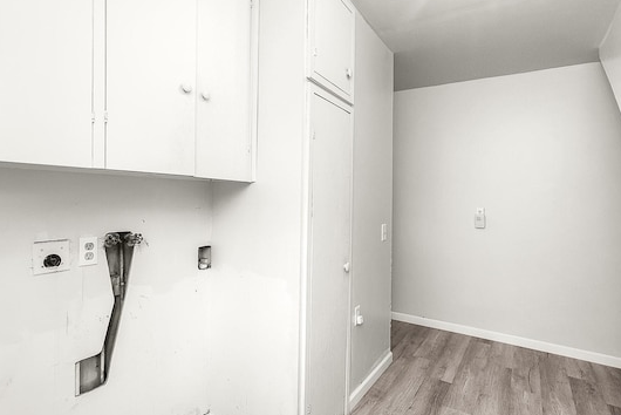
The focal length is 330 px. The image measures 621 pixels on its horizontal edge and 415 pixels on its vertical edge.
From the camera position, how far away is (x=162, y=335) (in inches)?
68.6

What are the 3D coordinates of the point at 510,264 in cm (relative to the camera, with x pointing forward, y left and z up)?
(316, -189, -53)

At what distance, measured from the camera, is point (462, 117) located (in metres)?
3.34

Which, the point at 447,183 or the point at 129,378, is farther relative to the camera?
the point at 447,183

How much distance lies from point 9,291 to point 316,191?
1293 millimetres

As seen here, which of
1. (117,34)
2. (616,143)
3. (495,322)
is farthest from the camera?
(495,322)

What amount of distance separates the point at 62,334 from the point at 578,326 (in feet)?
12.1

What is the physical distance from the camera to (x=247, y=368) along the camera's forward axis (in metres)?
1.83

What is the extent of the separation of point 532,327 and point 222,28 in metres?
3.49

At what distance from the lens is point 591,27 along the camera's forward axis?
223 centimetres

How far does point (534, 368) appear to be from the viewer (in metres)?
2.70

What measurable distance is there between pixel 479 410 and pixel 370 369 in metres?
0.72

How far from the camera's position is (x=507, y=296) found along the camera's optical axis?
10.4 ft

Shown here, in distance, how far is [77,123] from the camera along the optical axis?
3.60 feet

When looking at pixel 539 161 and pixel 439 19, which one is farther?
pixel 539 161

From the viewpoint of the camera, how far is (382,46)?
252cm

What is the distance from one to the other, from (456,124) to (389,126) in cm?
111

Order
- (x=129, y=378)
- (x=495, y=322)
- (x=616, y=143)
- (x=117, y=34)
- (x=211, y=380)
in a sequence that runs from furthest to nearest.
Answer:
(x=495, y=322)
(x=616, y=143)
(x=211, y=380)
(x=129, y=378)
(x=117, y=34)

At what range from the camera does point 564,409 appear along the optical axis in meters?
2.19

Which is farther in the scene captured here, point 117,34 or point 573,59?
point 573,59

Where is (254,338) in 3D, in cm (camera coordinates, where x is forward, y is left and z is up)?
(180, 29, -69)

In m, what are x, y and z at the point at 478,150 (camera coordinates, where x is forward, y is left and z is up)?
(3.27, -1.67, 0.57)

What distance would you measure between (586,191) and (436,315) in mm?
1792
